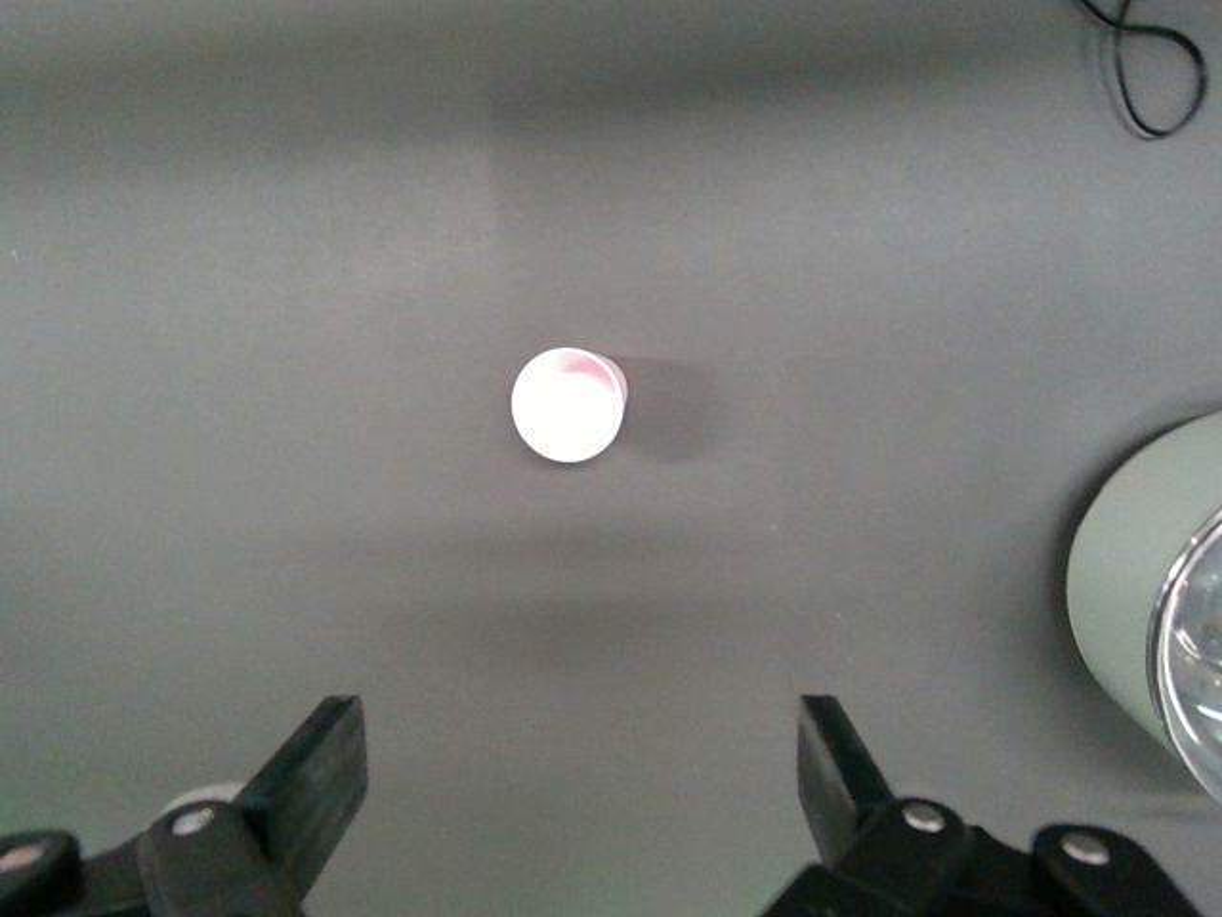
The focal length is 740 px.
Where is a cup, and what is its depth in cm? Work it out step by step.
Position in the image: (566, 405)
Endpoints: (510, 405), (625, 405)
Span in the image = 625 - 510 = 115 px
Physical span ≈ 8.4 cm
Distance = focal length · physical span / span in the image = 740 · 8.4 / 115 = 54.1 cm
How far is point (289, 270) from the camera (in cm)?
60.4
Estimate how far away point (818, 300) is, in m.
0.54
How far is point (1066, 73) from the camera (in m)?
0.49
